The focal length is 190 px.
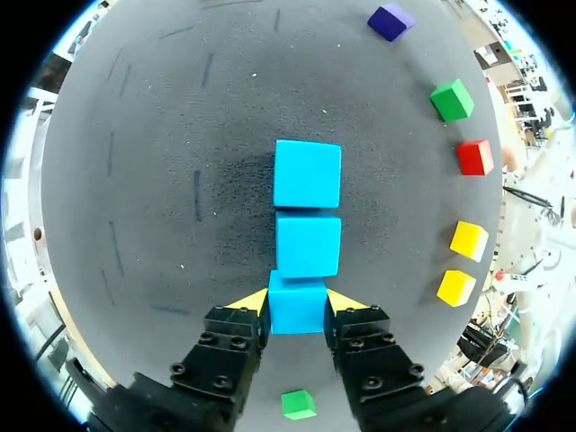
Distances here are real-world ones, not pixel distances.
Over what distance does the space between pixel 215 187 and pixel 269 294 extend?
6.8cm

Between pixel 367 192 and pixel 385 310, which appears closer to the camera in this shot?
pixel 367 192

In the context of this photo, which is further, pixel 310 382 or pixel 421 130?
pixel 310 382

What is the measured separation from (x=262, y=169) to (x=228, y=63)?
0.084 meters

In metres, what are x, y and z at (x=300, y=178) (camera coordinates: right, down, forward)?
(0.002, -0.018, 0.081)

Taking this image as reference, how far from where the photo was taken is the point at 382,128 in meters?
0.113

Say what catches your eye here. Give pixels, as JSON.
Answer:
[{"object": "purple cube", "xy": [391, 22]}]

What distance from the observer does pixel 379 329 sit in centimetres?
6.6

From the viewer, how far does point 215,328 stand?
2.59 inches

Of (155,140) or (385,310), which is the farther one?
(385,310)

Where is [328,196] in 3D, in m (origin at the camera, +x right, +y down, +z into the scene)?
(0.014, -0.011, 0.084)

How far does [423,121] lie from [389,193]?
0.250 feet

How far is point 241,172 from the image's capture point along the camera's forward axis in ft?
0.347

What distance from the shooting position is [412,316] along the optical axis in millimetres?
151

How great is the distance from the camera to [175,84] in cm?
8.6

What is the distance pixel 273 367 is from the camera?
13.7cm

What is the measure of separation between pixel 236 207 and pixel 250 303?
0.056 m

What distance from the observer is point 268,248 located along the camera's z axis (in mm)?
116
